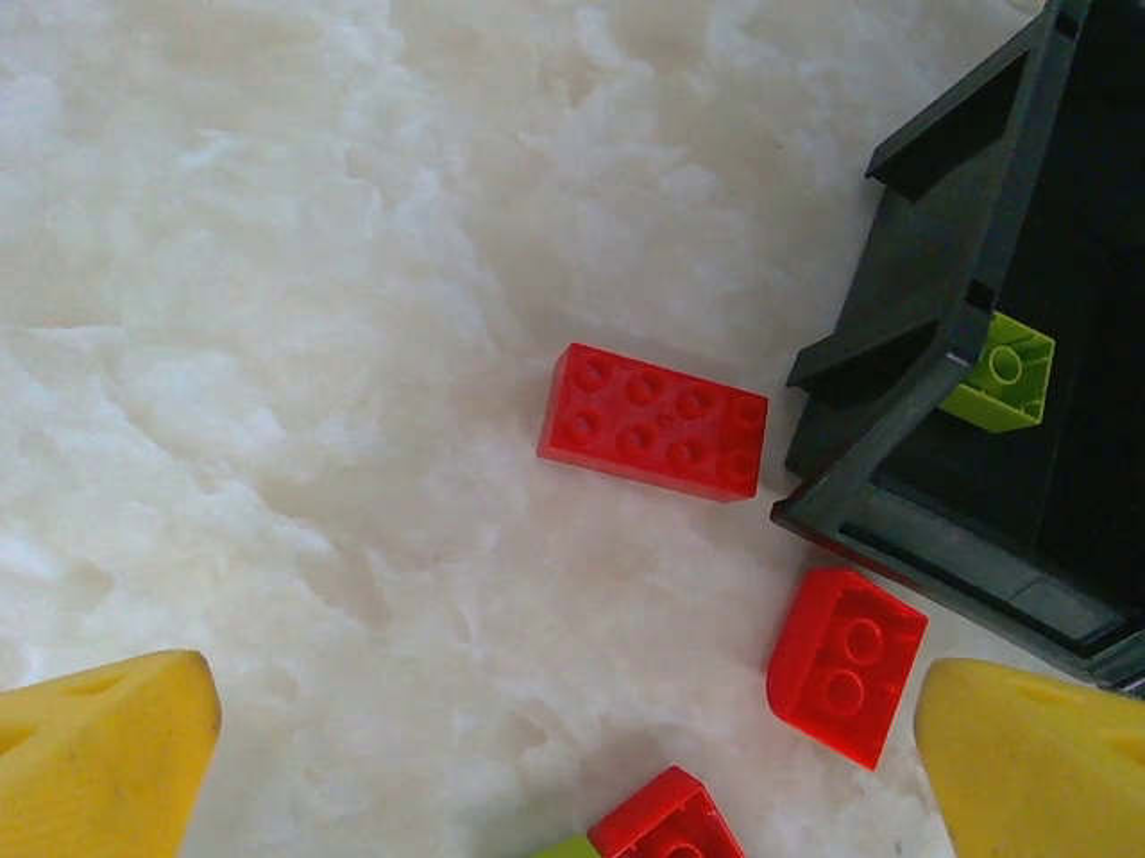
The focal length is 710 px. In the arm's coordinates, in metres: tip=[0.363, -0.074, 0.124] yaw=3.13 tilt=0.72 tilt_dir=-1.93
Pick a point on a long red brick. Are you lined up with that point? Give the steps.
Long red brick: pixel (653, 420)
Going straight down, the gripper lands at: (452, 637)
Offset right in the picture ≈ 0.052 m
Offset up in the picture ≈ 0.062 m
Picture right, in the arm's axes = (cos(yaw), sin(yaw)) = (cos(3.13), sin(3.13)) = (-1.000, 0.012)
Picture up, in the arm's axes = (-sin(yaw), cos(yaw)) = (-0.012, -1.000)
Move = offset right × picture right + offset up × picture up = 0.052 × (-1.000, 0.012) + 0.062 × (-0.012, -1.000) = (-0.053, -0.061) m
New position = tip + move = (0.363, -0.074) + (-0.053, -0.061) = (0.310, -0.135) m
Length of the move = √((-0.053)² + (-0.061)²) = 0.081 m
Lined up (within 0.02 m)? 0.081 ≥ 0.02, so no
